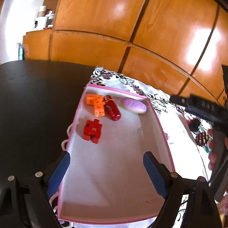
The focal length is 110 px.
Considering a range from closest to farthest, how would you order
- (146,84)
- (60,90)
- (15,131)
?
(15,131)
(60,90)
(146,84)

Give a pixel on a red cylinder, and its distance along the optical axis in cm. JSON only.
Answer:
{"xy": [112, 108], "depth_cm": 24.2}

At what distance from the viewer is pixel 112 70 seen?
0.51m

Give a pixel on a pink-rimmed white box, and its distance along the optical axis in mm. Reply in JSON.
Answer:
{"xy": [130, 152], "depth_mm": 198}

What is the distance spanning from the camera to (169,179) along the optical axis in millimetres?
65

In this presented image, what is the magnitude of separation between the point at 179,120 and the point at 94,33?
514 mm

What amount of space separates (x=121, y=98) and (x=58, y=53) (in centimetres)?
43.0

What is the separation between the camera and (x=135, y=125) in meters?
0.25

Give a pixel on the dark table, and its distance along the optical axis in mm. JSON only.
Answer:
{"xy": [19, 108], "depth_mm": 188}

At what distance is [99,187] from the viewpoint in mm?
134

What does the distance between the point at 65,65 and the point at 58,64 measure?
35 millimetres

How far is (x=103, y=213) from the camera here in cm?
10.4

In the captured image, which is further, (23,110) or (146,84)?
(146,84)

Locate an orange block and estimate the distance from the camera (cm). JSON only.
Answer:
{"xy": [97, 104], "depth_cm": 23.9}

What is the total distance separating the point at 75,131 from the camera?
7.58 inches

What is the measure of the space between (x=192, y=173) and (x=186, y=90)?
52.0 cm

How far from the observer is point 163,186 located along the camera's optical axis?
0.199 ft

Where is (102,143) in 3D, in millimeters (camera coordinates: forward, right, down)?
(193, -22, 55)

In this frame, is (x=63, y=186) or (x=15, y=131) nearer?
(x=63, y=186)

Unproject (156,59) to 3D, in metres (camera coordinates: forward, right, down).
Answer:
(0.455, 0.211, -0.272)

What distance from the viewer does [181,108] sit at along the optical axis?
1.541 feet
